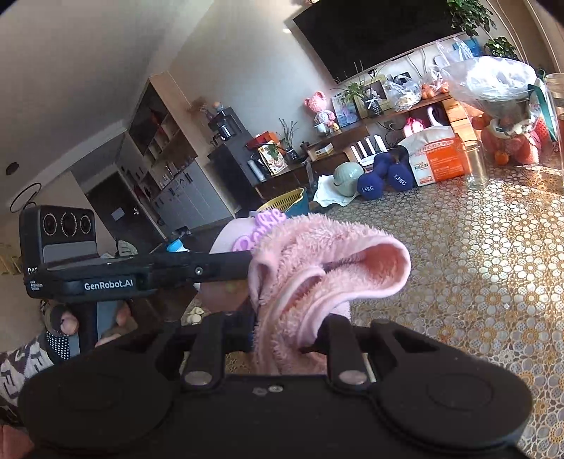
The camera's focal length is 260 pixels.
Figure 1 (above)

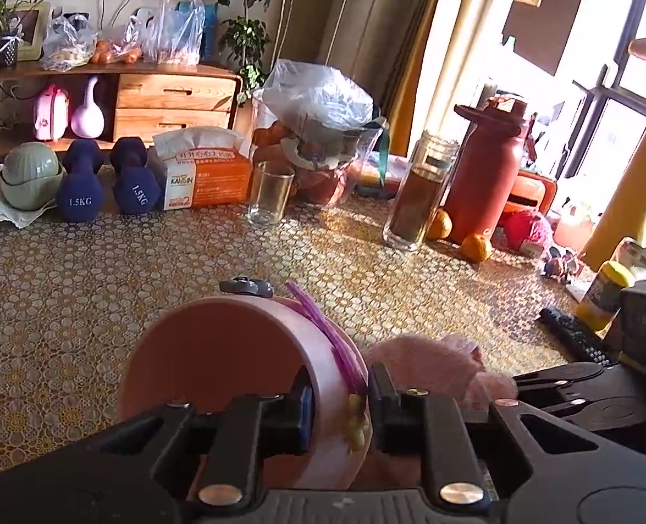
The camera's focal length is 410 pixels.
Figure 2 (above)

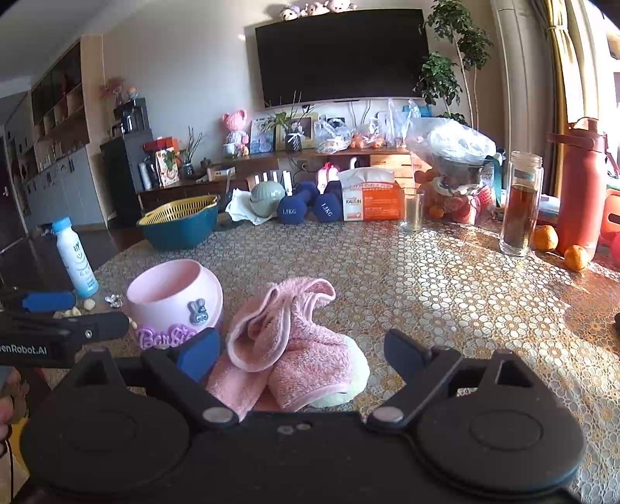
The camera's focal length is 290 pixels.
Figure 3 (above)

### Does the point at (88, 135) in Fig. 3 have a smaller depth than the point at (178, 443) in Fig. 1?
no

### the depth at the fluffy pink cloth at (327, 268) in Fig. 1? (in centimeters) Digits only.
10

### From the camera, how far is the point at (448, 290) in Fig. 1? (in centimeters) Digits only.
26

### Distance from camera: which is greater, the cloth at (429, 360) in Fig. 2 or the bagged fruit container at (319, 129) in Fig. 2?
bagged fruit container

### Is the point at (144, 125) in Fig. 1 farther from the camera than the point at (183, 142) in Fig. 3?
yes

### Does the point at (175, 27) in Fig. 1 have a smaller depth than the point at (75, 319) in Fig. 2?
no

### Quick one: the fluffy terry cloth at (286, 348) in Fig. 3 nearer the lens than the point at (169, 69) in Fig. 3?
yes

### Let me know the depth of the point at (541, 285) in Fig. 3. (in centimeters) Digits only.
32

